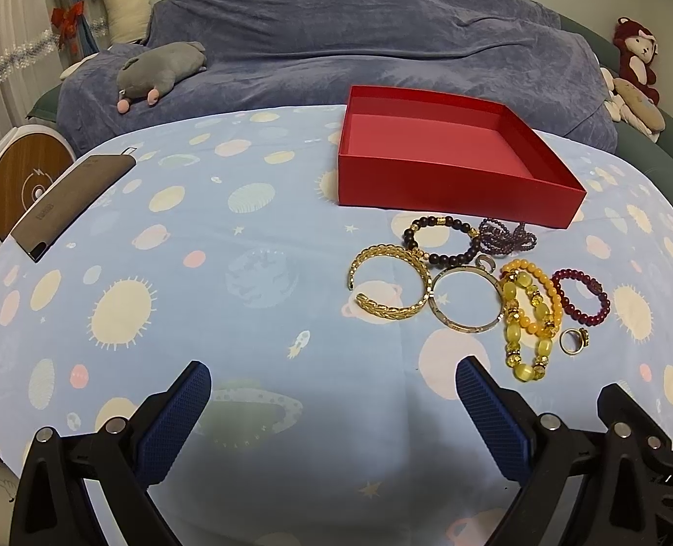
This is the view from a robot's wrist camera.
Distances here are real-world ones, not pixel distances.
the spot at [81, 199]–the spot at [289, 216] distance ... 300 mm
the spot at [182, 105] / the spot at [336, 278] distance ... 924 mm
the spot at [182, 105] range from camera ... 768 mm
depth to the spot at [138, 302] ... 195 mm
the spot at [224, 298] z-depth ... 198 mm
